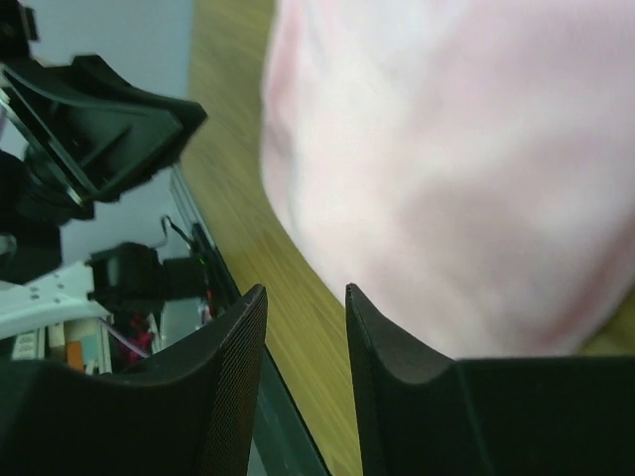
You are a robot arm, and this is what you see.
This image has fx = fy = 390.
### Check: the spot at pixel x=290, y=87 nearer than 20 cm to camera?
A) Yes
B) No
B) No

